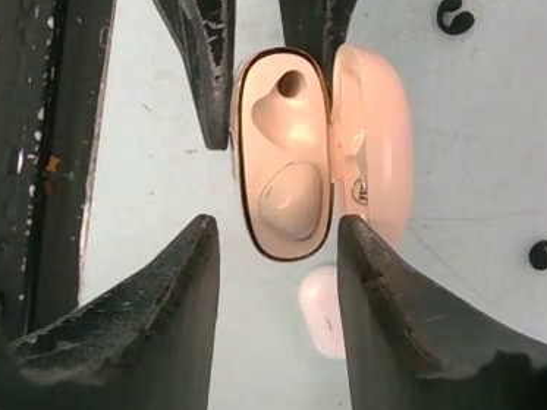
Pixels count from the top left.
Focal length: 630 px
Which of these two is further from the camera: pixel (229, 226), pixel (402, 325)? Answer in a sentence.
In this photo, of pixel (229, 226) and pixel (402, 325), the more distant one is pixel (229, 226).
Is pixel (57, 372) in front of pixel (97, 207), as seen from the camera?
Yes
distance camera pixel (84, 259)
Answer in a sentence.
Relative to the camera, pixel (84, 259) sits at a depth of 16.0 in.
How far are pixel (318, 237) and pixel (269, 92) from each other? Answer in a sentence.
A string stretched from pixel (318, 237) to pixel (269, 92) would measure 1.5 in.
